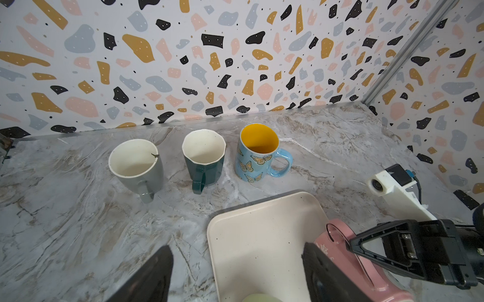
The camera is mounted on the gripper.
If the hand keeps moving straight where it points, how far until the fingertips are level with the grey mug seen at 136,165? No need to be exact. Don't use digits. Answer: twenty-four centimetres
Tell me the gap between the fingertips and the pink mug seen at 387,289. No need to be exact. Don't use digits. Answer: twenty-six centimetres
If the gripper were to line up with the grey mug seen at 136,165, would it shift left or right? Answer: left
